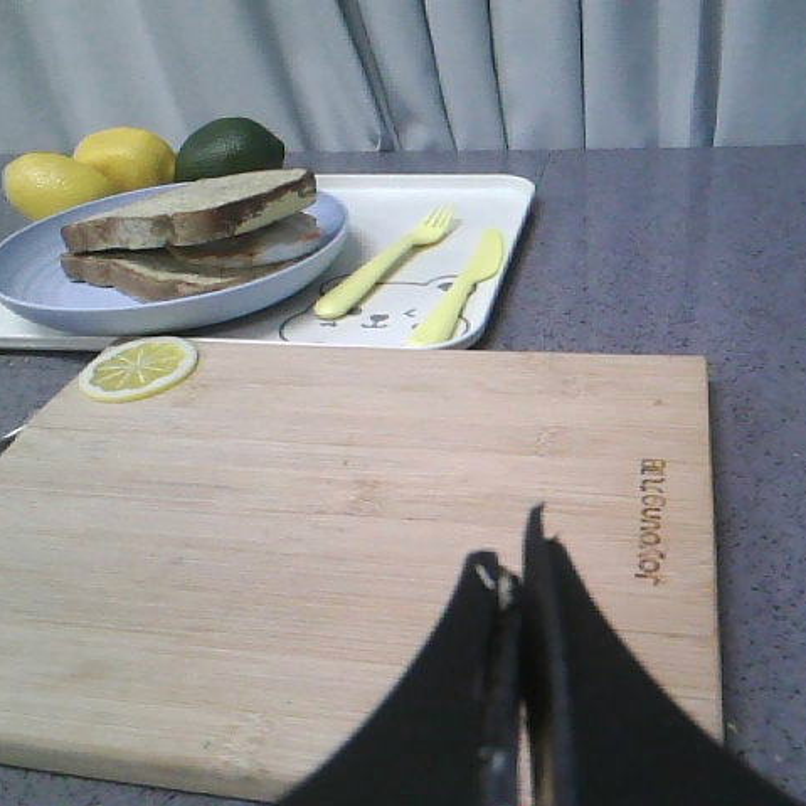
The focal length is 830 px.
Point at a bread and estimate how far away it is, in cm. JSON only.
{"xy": [214, 209], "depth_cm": 46.8}
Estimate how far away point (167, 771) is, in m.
0.255
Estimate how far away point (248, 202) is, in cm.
47.8
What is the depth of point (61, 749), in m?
0.261
